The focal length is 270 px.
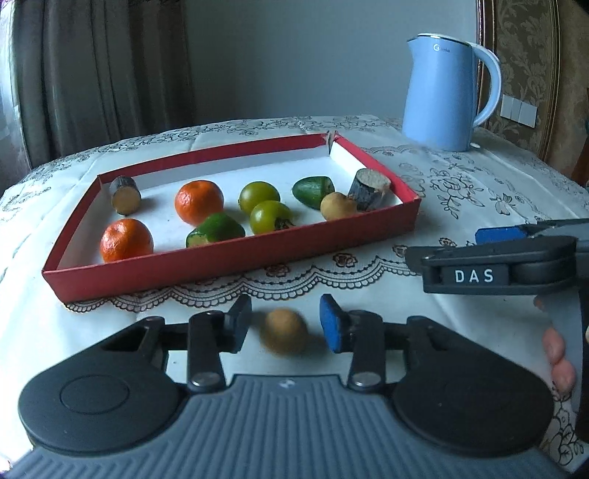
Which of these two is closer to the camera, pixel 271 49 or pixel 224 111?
pixel 271 49

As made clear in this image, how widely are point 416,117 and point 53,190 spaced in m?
0.678

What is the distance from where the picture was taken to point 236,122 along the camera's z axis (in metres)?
0.558

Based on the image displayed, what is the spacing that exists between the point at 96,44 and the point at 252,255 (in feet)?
3.007

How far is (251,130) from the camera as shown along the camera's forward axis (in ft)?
1.651

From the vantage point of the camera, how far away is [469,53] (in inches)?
13.40

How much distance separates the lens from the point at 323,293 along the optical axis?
182mm

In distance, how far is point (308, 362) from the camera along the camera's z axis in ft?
0.455

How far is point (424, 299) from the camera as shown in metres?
0.172

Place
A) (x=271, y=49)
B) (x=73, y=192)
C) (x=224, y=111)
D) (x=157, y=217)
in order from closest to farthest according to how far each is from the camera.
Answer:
(x=157, y=217), (x=73, y=192), (x=271, y=49), (x=224, y=111)

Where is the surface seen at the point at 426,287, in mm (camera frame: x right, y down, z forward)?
(72, 28, 128)

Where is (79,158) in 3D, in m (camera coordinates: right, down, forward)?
(-0.444, -0.163, 0.445)

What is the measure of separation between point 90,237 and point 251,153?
21.7 cm

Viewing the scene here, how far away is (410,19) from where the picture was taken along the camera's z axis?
73.1cm

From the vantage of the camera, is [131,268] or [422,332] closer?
[422,332]

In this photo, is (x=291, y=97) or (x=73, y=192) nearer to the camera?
(x=73, y=192)

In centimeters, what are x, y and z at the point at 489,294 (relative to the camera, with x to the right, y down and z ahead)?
(9.2, 2.7, 9.8)

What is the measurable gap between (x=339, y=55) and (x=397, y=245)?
3.369ft

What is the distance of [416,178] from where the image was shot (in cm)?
33.2

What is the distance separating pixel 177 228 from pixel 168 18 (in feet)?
3.924

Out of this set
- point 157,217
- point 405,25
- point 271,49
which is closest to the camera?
point 157,217

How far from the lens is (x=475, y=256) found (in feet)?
0.344

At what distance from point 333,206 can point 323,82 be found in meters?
0.993
